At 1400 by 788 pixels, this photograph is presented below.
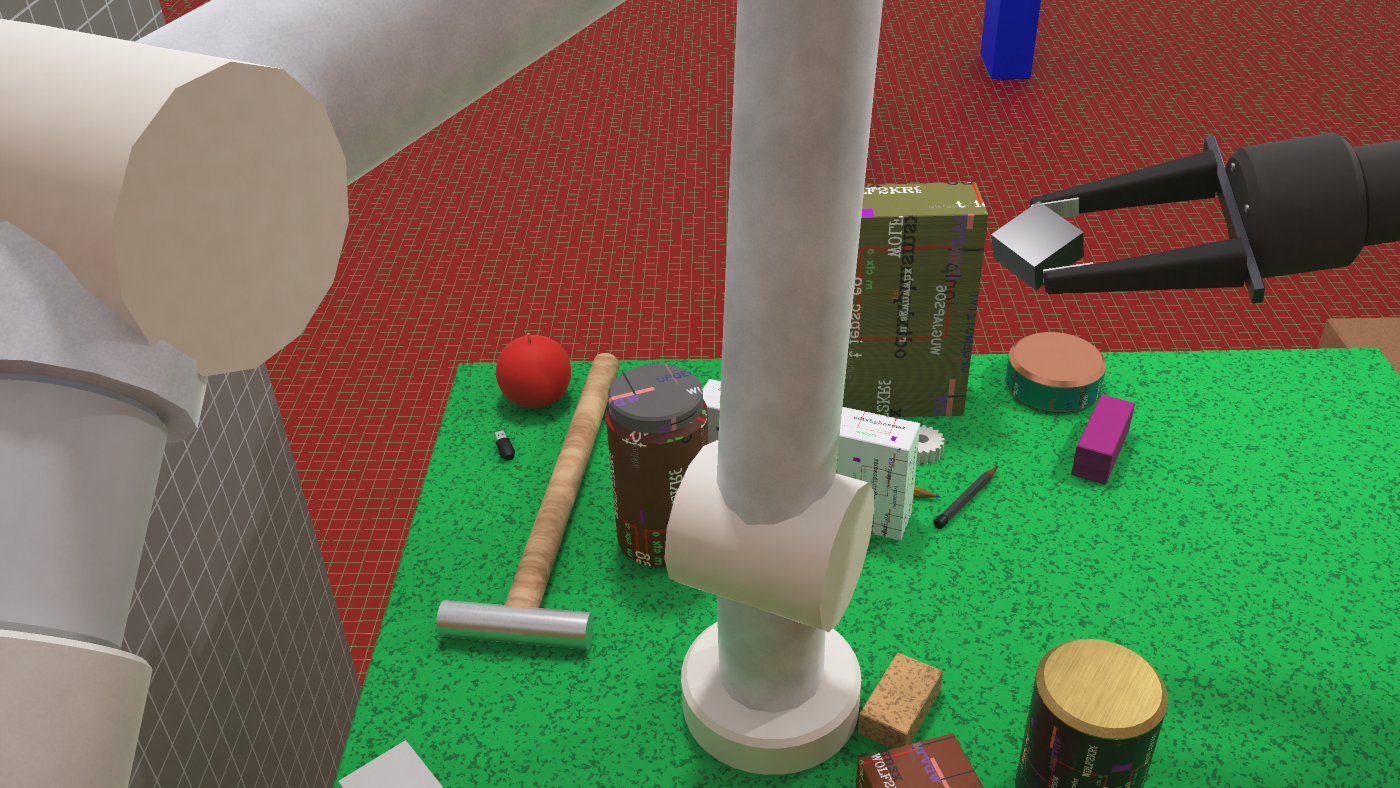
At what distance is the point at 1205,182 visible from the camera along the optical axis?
738 mm

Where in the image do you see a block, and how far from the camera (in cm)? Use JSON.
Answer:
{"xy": [1103, 439], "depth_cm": 101.9}

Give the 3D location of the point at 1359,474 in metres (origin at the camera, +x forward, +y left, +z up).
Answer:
(1.023, -0.545, -0.066)

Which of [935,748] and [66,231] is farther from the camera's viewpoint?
[935,748]

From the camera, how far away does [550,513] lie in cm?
97.7

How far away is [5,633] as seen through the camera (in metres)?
0.299

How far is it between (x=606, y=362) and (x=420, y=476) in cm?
114.3

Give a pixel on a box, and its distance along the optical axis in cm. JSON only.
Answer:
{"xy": [900, 702], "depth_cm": 82.2}

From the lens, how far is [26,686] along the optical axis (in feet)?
0.977

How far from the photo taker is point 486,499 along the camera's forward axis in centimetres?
103.1

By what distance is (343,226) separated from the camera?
40.1 cm

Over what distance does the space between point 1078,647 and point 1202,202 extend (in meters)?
2.447

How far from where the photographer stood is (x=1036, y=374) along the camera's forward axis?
1089 mm

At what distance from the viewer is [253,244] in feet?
1.202

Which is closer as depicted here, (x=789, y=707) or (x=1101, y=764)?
(x=1101, y=764)

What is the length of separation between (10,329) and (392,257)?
256.7cm

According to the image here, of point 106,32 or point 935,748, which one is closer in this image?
point 935,748

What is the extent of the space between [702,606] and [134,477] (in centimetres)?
62.2

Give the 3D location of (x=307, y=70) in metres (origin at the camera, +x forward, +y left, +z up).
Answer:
(0.378, 0.120, 0.099)
